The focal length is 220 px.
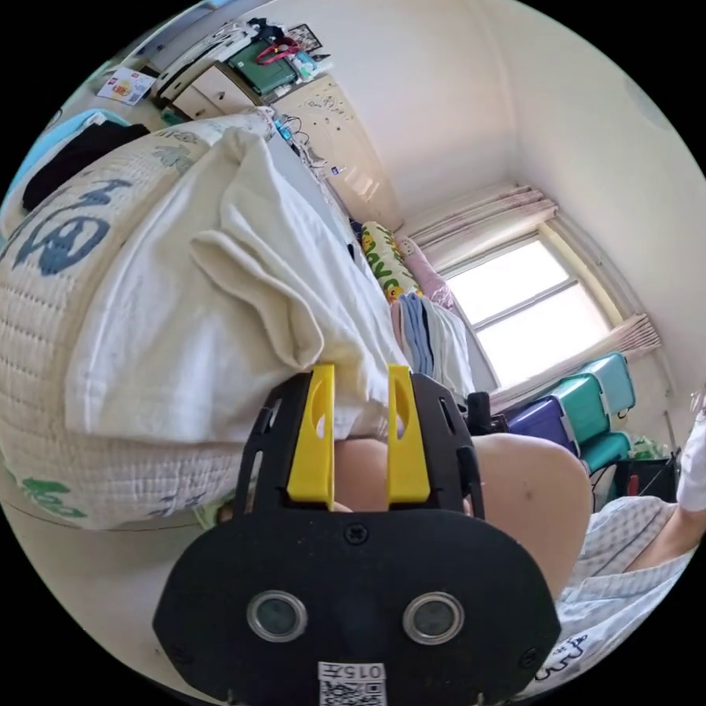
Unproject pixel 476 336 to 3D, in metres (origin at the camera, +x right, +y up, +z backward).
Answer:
(1.129, 0.162, -1.825)

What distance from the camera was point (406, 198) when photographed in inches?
88.30

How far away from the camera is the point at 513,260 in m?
2.02

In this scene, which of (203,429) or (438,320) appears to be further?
(438,320)

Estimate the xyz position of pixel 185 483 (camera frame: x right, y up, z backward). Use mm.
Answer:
(-106, -80, -99)

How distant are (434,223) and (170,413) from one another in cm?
281.7

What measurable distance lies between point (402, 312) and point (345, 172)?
2022 millimetres

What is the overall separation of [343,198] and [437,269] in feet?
4.20

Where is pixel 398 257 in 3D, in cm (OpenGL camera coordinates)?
(38.9, 82.0, -177.1)

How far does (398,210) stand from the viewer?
7.733 feet

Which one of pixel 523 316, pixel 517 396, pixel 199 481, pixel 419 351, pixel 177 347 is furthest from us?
pixel 523 316

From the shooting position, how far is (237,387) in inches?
4.47

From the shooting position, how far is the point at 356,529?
46 millimetres

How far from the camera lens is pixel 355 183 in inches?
75.88

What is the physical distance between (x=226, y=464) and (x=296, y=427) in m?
0.10

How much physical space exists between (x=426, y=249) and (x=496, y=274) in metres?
0.85

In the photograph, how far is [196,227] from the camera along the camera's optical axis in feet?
0.37

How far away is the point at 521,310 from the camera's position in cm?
183.8

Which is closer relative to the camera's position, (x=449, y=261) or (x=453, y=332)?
(x=453, y=332)

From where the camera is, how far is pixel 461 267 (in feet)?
7.32

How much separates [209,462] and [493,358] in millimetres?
2236

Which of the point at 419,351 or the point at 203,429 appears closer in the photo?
the point at 203,429

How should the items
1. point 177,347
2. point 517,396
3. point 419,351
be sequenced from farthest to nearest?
point 517,396 > point 419,351 > point 177,347
